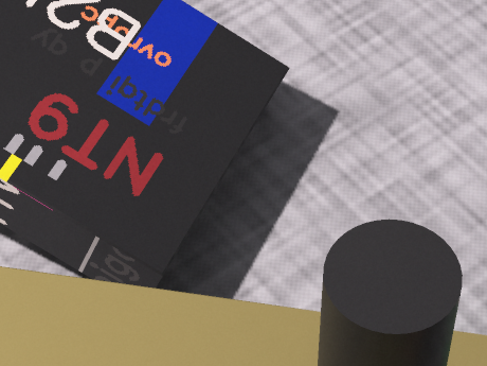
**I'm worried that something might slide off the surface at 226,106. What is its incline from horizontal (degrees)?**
about 20°

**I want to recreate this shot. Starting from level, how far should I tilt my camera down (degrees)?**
about 51°

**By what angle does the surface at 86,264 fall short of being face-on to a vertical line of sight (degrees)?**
about 90°

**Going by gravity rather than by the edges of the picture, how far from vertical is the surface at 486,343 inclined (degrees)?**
about 90°

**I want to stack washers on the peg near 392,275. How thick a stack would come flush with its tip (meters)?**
about 0.054 metres

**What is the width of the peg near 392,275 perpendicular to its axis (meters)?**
about 0.023 metres

